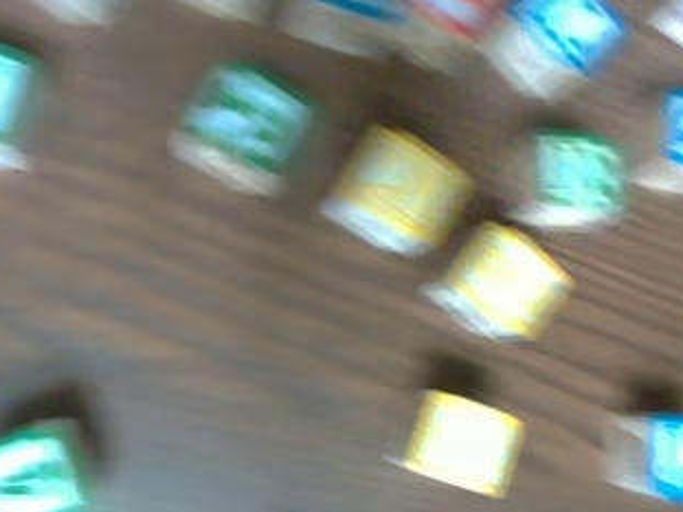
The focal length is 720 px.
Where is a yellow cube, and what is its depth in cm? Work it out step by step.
Position in the image: (400, 196)
Endpoints: (371, 243), (427, 148)
Span in the image = sqrt((427 - 371)**2 + (243 - 148)**2) = 110 px
Actual span ~ 4.0 cm
Distance = focal length * actual span / span in the image = 720 * 4.0 / 110 = 26.2 cm
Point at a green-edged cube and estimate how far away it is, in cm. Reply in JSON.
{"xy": [18, 477], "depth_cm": 21.6}
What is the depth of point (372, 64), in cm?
27.9
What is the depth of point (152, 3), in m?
0.256
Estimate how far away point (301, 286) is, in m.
0.271
